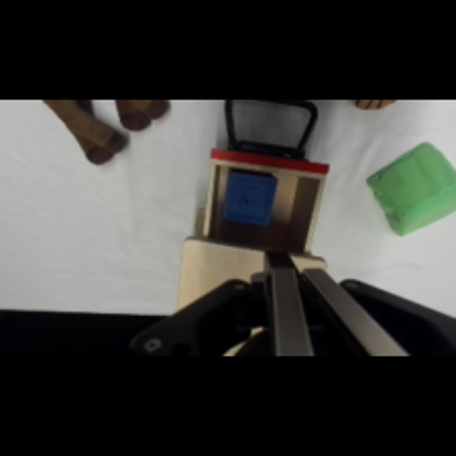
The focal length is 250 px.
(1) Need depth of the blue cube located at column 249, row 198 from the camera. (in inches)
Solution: About 11.2 inches.
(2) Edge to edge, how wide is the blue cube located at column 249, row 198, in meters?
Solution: About 0.054 meters.
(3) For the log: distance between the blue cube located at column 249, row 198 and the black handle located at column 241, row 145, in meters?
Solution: About 0.060 meters.
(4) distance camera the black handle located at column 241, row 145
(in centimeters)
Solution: About 27.7 centimeters.
